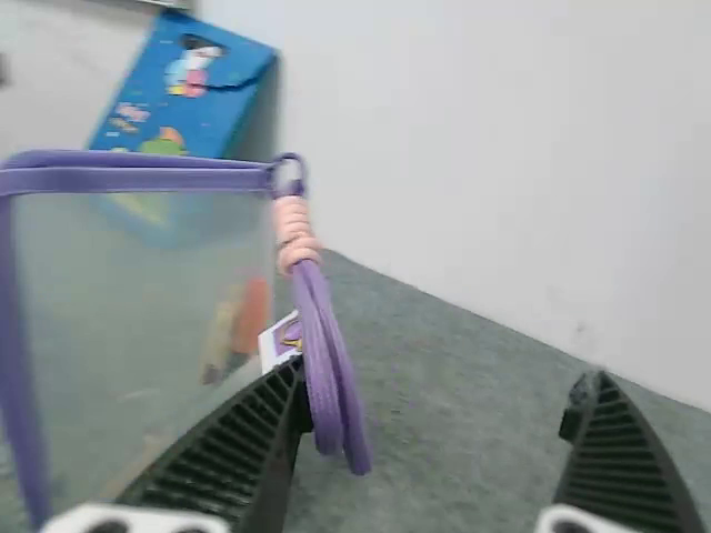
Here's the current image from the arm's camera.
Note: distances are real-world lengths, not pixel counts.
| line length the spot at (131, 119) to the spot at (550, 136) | 480 mm |
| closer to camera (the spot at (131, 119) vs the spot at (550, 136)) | the spot at (550, 136) |
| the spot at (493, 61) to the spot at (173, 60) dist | 379 mm |
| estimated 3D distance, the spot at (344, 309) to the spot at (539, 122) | 261 mm |
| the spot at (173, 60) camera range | 602 mm |
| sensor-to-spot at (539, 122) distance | 462 mm |
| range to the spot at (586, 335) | 508 mm |
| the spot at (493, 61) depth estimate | 464 mm |
